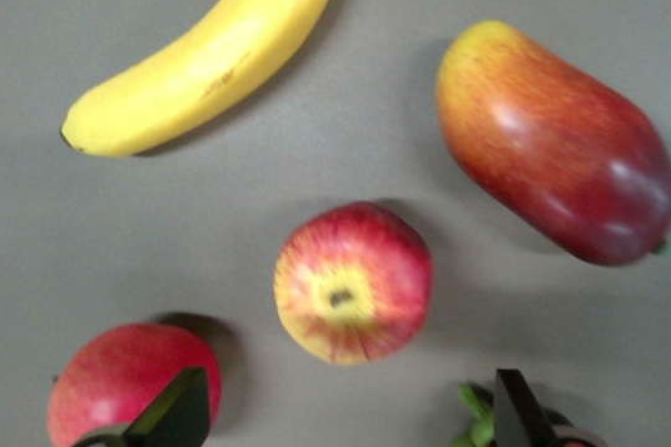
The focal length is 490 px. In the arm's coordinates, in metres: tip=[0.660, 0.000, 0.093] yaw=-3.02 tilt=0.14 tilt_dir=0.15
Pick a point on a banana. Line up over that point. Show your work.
Banana: at (217, 38)
Where the gripper would land: (370, 354)
Error right in the picture ≈ -0.070 m
Error up in the picture ≈ 0.136 m
Picture right, in the arm's axes = (cos(yaw), sin(yaw)) = (cos(-3.02), sin(-3.02)) = (-0.993, -0.121)
Picture up, in the arm's axes = (-sin(yaw), cos(yaw)) = (0.121, -0.993)
Move = error right * picture right + error up * picture up = -0.070 * (-0.993, -0.121) + 0.136 * (0.121, -0.993) = (0.086, -0.127) m
New position = tip + move = (0.660, 0.000) + (0.086, -0.127) = (0.746, -0.127) m
Length of the move = sqrt(0.086^2 + (-0.127)^2) = 0.153 m
Lined up before the move (within 0.02 m)? 0.153 >= 0.02, so no
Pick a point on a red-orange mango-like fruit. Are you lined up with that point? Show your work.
Red-orange mango-like fruit: at (553, 145)
Where the gripper would land: (370, 354)
Error right in the picture ≈ 0.072 m
Error up in the picture ≈ 0.083 m
Picture right, in the arm's axes = (cos(yaw), sin(yaw)) = (cos(-3.02), sin(-3.02)) = (-0.993, -0.121)
Picture up, in the arm's axes = (-sin(yaw), cos(yaw)) = (0.121, -0.993)
Move = error right * picture right + error up * picture up = 0.072 * (-0.993, -0.121) + 0.083 * (0.121, -0.993) = (-0.061, -0.091) m
New position = tip + move = (0.660, 0.000) + (-0.061, -0.091) = (0.599, -0.091) m
Length of the move = sqrt((-0.061)^2 + (-0.091)^2) = 0.110 m
Lined up (within 0.02 m)? 0.110 >= 0.02, so no
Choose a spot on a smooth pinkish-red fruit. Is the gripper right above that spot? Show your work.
Smooth pinkish-red fruit: at (117, 387)
Where the gripper would land: (370, 354)
Error right in the picture ≈ -0.117 m
Error up in the picture ≈ -0.020 m
Picture right, in the arm's axes = (cos(yaw), sin(yaw)) = (cos(-3.02), sin(-3.02)) = (-0.993, -0.121)
Picture up, in the arm's axes = (-sin(yaw), cos(yaw)) = (0.121, -0.993)
Move = error right * picture right + error up * picture up = -0.117 * (-0.993, -0.121) + (-0.020) * (0.121, -0.993) = (0.114, 0.034) m
New position = tip + move = (0.660, 0.000) + (0.114, 0.034) = (0.774, 0.034) m
Length of the move = sqrt(0.114^2 + 0.034^2) = 0.119 m
Lined up (within 0.02 m)? 0.119 >= 0.02, so no
